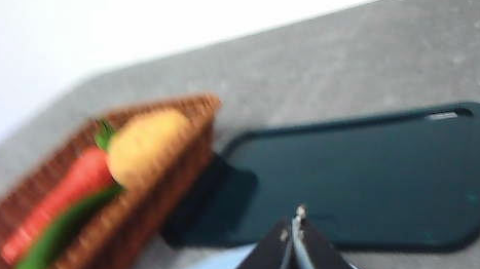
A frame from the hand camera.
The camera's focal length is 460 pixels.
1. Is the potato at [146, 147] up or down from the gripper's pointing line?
down
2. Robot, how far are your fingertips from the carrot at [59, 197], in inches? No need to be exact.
16
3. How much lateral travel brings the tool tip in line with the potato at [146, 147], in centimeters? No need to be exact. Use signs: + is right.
-14
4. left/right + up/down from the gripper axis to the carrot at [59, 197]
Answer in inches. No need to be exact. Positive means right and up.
[-9, -6]
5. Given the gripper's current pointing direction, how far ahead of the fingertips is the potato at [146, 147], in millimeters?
302
